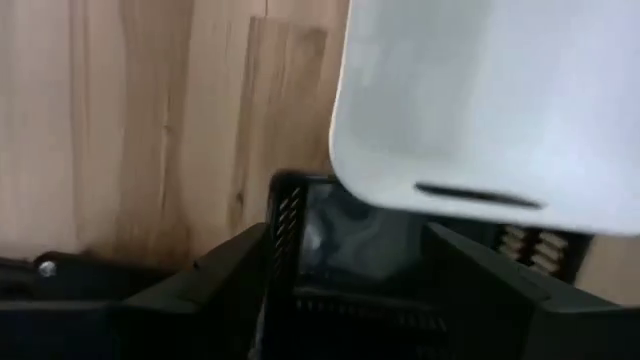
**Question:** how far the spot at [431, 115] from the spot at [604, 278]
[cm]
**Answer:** ~17.6 cm

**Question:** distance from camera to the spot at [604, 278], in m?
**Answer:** It's about 0.228 m away.

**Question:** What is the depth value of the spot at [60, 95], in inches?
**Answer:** Estimated at 7.7 in.

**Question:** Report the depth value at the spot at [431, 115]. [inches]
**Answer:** That's 7.7 in.

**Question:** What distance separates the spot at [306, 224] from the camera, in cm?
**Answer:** It's roughly 21.5 cm from the lens.

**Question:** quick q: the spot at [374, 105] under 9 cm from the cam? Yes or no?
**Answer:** no

